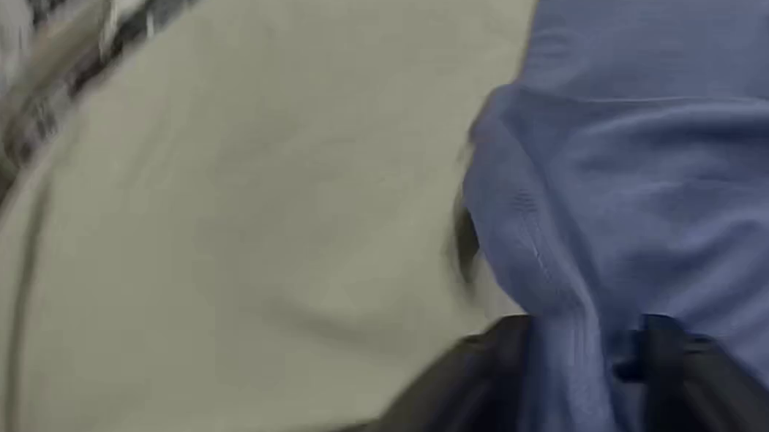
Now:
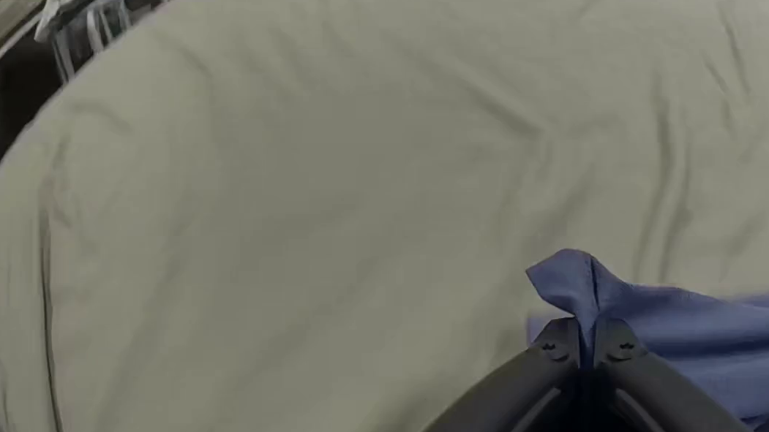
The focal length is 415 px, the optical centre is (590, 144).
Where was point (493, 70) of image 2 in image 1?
out of view
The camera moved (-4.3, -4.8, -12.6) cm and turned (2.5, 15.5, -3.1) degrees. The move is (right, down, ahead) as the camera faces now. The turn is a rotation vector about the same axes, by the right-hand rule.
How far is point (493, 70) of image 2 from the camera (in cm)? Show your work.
In image 1: out of view, so can't triangulate
Estimated depth ≈ 41.2 cm
